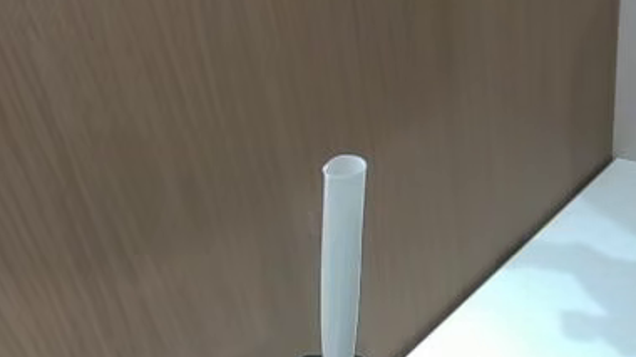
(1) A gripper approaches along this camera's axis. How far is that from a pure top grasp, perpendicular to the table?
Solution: about 64°
